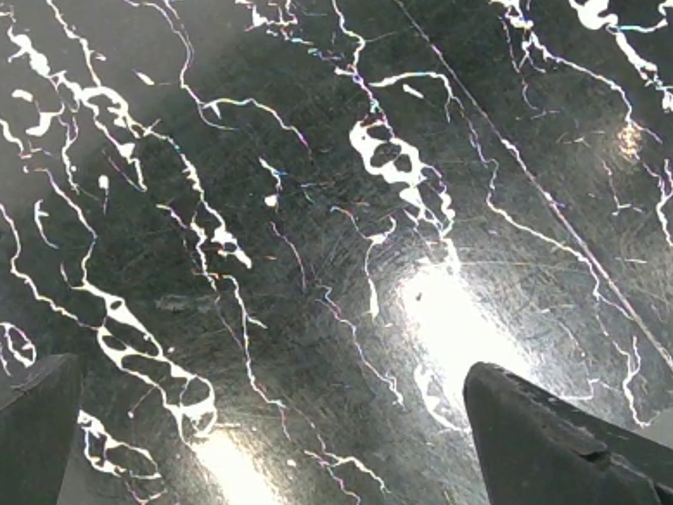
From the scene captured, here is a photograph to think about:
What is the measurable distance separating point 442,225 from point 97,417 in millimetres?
201

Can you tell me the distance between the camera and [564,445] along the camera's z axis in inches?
4.01

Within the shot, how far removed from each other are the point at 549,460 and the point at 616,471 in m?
0.02

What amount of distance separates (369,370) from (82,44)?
0.762ft

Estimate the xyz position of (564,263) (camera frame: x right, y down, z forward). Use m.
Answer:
(0.111, 0.006, 0.340)

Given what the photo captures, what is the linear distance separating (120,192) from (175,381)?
0.10 meters

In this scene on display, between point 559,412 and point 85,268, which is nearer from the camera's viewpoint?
point 559,412

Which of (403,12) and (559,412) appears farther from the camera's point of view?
(403,12)

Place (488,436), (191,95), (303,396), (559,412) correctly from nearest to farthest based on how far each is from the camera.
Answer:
(559,412), (488,436), (303,396), (191,95)

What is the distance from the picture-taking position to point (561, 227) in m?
0.34

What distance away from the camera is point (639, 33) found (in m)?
0.35

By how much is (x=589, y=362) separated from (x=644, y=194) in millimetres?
87

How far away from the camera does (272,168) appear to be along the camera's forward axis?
0.35 m

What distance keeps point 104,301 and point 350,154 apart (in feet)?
0.49

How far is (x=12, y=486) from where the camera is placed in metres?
0.11

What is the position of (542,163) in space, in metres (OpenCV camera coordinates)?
(0.101, -0.044, 0.347)

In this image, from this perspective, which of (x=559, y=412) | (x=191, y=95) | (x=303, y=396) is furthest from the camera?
(x=191, y=95)

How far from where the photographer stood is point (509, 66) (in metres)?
0.35

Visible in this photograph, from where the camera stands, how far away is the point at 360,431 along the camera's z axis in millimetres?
332

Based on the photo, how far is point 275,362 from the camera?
33.7cm

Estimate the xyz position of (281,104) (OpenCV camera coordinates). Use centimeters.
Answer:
(-2.9, -7.6, 35.4)

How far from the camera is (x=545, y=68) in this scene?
0.35 m

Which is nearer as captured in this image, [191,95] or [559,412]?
[559,412]
